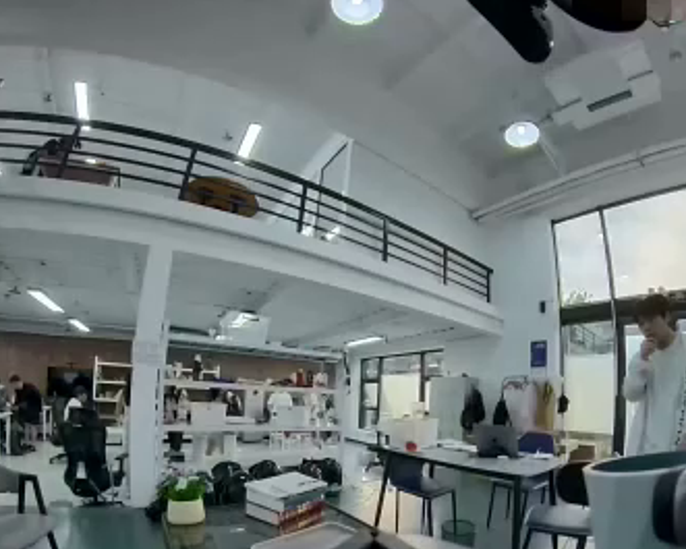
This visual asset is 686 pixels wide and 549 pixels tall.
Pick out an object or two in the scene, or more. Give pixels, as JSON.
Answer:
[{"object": "cup", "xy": [639, 521]}]

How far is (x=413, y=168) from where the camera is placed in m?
5.398

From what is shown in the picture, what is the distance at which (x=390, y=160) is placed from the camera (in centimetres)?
523.6

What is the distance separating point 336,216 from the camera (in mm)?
4362

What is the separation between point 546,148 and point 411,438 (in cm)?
490.9

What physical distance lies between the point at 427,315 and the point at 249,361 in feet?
13.369

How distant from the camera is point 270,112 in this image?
16.647ft

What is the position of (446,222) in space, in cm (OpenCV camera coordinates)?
(180.0, -97.3, 555.8)

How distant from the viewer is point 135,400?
229.5cm

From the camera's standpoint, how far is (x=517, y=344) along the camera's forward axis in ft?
15.497

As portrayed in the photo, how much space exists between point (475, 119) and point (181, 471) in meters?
6.186

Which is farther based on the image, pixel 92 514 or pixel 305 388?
pixel 305 388

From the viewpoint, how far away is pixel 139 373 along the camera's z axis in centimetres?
239.4

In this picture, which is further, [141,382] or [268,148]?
[268,148]

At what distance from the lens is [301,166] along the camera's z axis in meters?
6.185

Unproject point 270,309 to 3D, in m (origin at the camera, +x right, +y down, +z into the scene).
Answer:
(-1.177, 0.537, 5.073)

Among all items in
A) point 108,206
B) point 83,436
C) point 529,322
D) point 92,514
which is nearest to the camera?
point 92,514

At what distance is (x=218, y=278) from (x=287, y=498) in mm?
3610
